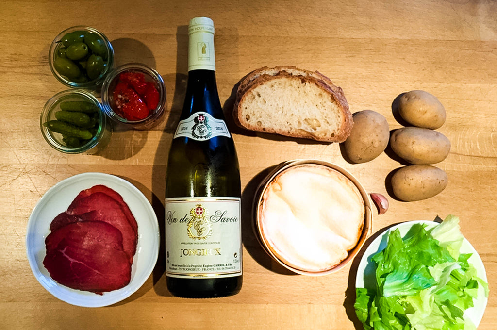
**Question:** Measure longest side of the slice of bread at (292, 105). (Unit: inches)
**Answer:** 5.1 inches

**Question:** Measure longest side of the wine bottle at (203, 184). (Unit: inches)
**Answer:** 11.4 inches

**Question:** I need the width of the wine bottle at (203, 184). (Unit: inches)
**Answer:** 2.9 inches

